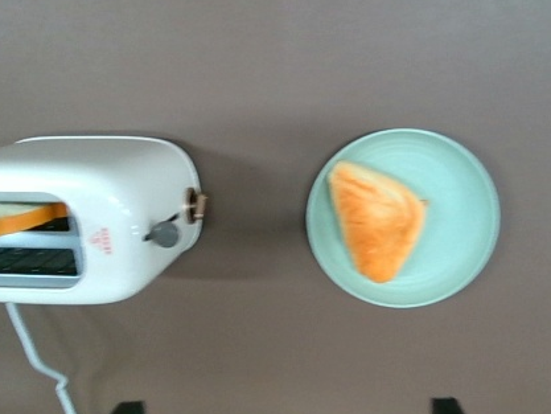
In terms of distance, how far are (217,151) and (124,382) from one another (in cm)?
34.1

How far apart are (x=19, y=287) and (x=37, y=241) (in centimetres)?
5.4

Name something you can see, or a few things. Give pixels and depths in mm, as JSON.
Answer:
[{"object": "toaster button", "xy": [165, 234], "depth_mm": 457}]

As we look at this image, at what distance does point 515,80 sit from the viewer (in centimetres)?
48.5

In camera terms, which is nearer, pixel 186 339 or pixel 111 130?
pixel 111 130

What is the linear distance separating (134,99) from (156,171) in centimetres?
11.4

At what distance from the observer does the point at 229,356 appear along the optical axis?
2.098 feet

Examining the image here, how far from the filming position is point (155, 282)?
0.631m

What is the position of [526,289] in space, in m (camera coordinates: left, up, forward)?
(-0.279, -0.091, 0.539)

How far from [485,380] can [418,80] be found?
359mm

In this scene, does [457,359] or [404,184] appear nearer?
[404,184]

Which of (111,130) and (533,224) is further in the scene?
(111,130)

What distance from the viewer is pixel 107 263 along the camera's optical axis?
0.448 metres

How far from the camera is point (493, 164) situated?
0.510 m

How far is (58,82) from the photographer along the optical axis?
585 millimetres

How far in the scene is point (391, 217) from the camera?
19.82 inches

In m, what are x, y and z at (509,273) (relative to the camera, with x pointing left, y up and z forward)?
(-0.258, -0.073, 0.538)

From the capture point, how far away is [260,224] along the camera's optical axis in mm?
582
